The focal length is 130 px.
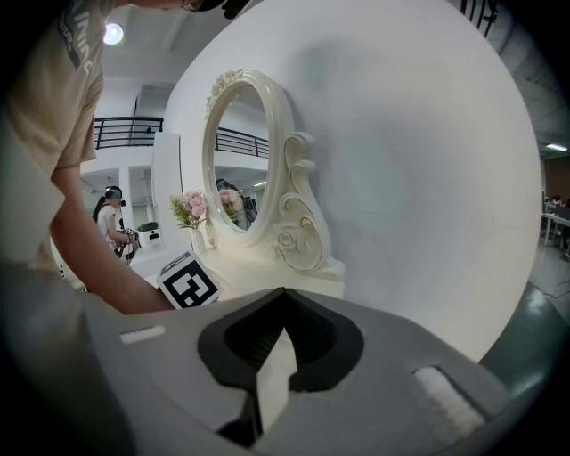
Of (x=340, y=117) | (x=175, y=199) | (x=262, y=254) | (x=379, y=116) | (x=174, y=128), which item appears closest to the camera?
(x=379, y=116)

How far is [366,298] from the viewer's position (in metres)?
0.28

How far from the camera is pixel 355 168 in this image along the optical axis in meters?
0.25

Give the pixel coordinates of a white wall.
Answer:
(419, 160)

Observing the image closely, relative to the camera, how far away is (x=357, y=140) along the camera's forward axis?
0.23 m

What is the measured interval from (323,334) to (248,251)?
16.46 inches

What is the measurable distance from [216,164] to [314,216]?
59.6 cm

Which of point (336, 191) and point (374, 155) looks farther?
point (336, 191)

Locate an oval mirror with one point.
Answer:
(233, 150)

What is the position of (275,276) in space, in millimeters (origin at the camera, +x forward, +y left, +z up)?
(339, 27, -136)

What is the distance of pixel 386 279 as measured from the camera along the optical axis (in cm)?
24.2

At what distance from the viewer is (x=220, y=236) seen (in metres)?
0.58

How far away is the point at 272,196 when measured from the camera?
313 mm

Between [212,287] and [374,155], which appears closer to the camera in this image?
[212,287]

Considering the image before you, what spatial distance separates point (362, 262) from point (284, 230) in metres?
0.19

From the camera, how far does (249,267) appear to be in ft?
1.36

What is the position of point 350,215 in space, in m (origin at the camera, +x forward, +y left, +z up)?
(0.274, -0.139, 0.021)

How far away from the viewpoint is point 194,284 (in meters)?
0.14

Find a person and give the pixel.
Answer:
(111,215)

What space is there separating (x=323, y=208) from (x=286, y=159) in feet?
0.46
